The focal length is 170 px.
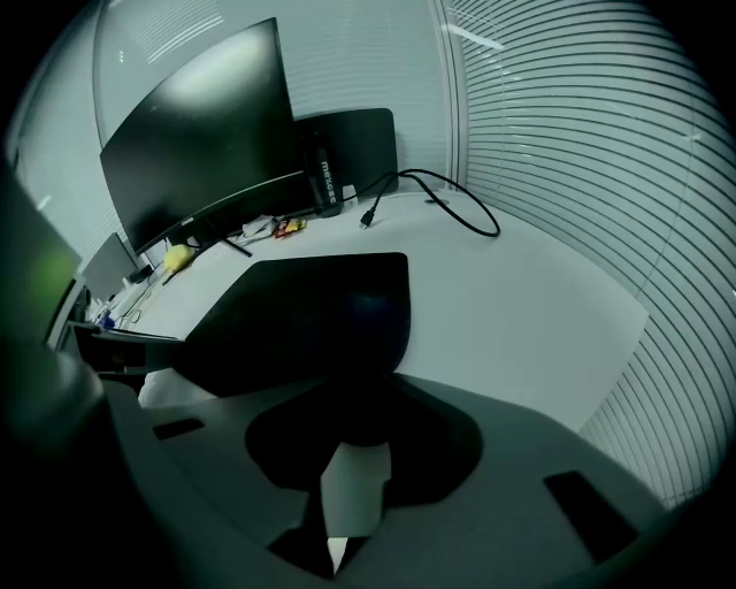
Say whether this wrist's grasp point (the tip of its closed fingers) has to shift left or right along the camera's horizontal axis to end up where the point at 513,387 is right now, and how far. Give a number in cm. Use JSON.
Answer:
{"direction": "right", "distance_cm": 12.7}

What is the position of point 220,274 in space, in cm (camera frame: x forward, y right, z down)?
(28.0, -29.5, -3.5)

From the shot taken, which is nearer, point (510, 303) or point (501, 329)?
point (501, 329)

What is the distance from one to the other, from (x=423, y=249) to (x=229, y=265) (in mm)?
377

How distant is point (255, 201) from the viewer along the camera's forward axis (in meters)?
0.399

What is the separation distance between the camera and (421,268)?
0.739 ft

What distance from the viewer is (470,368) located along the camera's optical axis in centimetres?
12.8

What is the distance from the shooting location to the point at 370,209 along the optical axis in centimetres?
32.4

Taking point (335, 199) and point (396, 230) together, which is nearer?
point (396, 230)

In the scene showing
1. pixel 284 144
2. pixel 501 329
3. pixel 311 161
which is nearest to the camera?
pixel 501 329

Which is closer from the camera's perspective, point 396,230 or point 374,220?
point 396,230

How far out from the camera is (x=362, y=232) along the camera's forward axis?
0.319m

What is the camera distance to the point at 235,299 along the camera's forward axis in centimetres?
20.3

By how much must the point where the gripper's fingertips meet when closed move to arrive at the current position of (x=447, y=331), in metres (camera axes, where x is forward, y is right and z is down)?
(0.049, 0.082, -0.015)

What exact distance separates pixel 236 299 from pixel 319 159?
33.7cm

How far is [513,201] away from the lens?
347mm

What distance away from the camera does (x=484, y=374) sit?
0.122 m

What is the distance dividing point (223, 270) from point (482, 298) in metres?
0.439

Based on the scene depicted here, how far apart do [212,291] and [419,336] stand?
0.335 meters

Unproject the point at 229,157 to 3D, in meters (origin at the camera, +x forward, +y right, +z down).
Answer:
(0.228, -0.270, -0.260)

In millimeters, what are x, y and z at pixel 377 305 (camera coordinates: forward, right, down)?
(174, 9, 14)

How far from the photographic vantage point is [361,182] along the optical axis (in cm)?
44.8

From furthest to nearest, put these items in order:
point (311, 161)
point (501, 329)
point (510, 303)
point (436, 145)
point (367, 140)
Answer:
point (436, 145), point (367, 140), point (311, 161), point (510, 303), point (501, 329)

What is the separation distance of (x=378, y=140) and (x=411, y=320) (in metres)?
0.483

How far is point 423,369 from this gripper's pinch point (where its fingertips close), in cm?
6.0

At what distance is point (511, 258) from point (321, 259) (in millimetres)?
296

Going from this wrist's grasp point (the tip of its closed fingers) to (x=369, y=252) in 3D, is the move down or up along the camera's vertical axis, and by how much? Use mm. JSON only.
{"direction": "up", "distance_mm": 114}
